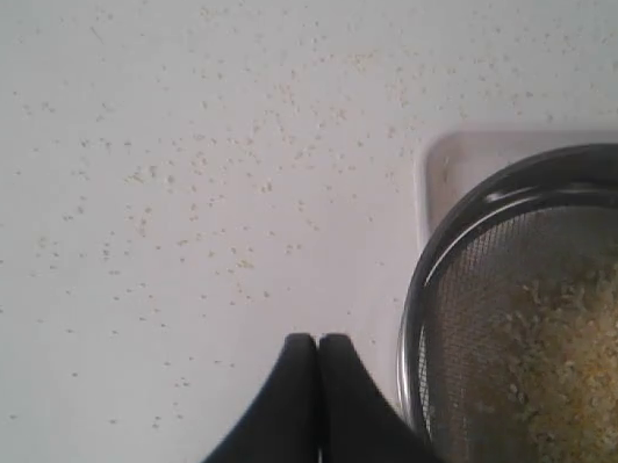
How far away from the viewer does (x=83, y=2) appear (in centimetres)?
38.8

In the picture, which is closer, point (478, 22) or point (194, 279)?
point (194, 279)

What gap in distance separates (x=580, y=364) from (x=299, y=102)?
0.21 m

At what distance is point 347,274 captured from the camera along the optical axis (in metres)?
0.31

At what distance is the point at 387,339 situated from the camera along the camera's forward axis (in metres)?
0.29

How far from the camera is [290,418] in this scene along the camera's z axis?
0.275 feet

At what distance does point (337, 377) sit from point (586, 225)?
9.71 inches

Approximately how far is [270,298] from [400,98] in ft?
0.49

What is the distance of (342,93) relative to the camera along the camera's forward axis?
0.35 m

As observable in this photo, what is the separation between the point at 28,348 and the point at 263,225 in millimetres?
136

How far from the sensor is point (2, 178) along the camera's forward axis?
337 millimetres

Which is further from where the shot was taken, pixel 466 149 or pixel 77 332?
pixel 466 149

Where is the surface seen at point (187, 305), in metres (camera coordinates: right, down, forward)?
(-0.064, 0.039, 0.303)

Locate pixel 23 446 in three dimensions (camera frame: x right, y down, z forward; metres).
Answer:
(-0.136, 0.103, 0.277)

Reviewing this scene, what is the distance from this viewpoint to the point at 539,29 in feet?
1.21

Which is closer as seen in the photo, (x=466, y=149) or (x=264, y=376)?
(x=264, y=376)

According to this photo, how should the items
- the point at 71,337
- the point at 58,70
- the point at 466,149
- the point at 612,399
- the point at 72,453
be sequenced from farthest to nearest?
the point at 58,70 > the point at 466,149 > the point at 71,337 > the point at 72,453 > the point at 612,399

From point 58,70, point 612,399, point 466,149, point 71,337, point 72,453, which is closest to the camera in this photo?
point 612,399

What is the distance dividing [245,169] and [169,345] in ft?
0.35

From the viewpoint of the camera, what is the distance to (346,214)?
0.32 metres

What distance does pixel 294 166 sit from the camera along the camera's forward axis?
0.34 m

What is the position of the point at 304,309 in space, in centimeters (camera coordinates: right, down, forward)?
(-0.2, 4.1, 30.0)

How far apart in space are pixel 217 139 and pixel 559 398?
227 millimetres
